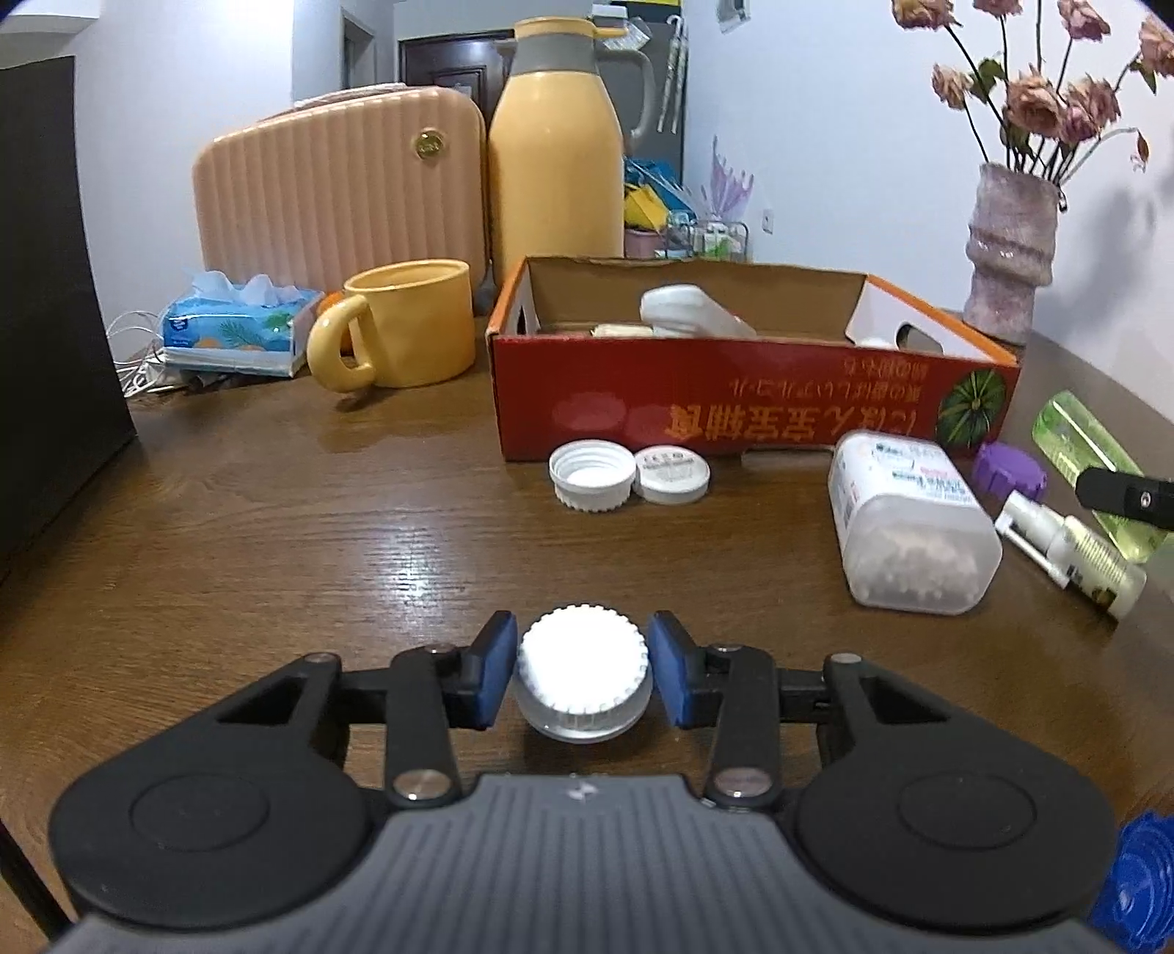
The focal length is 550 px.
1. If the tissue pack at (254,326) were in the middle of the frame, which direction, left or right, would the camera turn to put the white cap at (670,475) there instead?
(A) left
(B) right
(B) right
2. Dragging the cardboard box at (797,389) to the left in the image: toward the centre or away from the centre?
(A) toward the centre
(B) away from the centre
(A) toward the centre
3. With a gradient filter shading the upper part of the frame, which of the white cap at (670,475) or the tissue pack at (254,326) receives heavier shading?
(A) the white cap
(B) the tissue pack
(B) the tissue pack
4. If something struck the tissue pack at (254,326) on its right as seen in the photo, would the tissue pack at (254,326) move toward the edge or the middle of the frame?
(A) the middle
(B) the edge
(B) the edge
